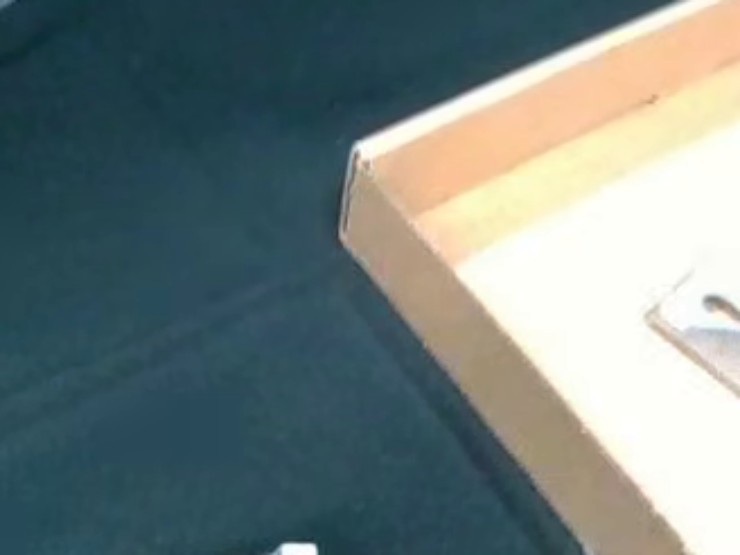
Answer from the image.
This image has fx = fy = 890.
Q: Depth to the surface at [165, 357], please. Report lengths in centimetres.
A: From the viewpoint of this photo, the surface at [165, 357] is 24.3 cm away.
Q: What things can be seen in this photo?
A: An open box, a dark cloth-like surface, a partly visible pale item in the box, and a small white bit at the bottom edge
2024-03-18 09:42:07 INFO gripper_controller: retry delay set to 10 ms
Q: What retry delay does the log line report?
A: 10 ms
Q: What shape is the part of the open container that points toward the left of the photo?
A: A square corner
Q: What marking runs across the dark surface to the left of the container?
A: A faint line like a crease or seam runs diagonally across it.
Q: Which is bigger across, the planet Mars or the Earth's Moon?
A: Mars is bigger across, at roughly twice the diameter of the Moon.
